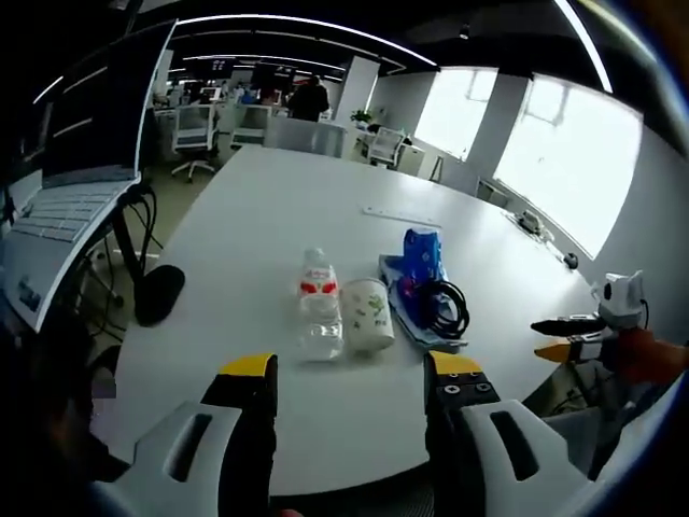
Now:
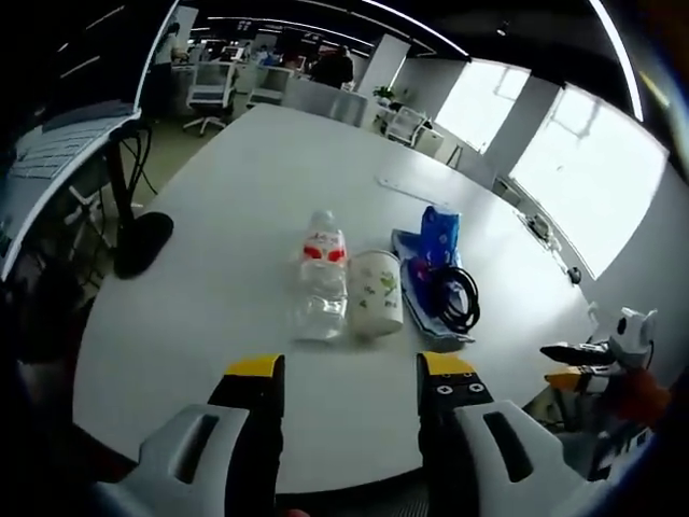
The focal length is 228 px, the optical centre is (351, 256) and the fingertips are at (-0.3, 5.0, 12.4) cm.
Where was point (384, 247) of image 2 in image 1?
[373, 272]
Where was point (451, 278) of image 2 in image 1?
[438, 291]
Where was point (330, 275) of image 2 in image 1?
[326, 305]
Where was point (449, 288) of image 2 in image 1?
[437, 300]
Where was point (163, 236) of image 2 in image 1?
[176, 286]
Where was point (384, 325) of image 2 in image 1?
[378, 341]
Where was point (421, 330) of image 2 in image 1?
[413, 341]
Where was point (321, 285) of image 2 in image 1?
[319, 314]
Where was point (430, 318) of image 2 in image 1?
[421, 329]
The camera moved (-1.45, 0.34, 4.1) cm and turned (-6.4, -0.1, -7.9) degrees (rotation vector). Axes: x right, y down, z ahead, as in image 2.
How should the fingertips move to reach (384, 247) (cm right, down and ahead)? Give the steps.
Same point in image 1: (373, 272)
Lens distortion: small
With the camera's turn undone = (373, 272) rotated by (6.4, 0.1, 7.9) degrees = (373, 249)
Parallax in x = 373 − 384 = -11 px
Pixels from centre = 373 − 351 = 22 px
Depth = (focal length × move right − pixels from centre × move ahead) / parallax = (228 × (-1.45) − 22 × 4.1) / (-11) = (-330.6 − 90.2) / (-11) = -420.8 / (-11) = 38.3 cm
Right of the camera ≈ 5.7 cm
Down from the camera ≈ -1.6 cm
Offset = (right, down, depth) − fingertips = (5.7, -1.6, 38.3) − (-0.3, 5.0, 12.4) = (6.0, -6.6, 25.9) cm
Between the fingers? no
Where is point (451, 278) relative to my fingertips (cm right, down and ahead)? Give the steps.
Same point in image 1: (438, 291)
Lens distortion: too large to triangulate
Depth by eye ≈ 32.2 cm
Right of the camera ≈ 15.3 cm
Down from the camera ≈ 3.3 cm
Offset = (right, down, depth) − fingertips = (15.3, 3.3, 32.2) − (-0.3, 5.0, 12.4) = (15.6, -1.7, 19.8) cm
Between the fingers? no
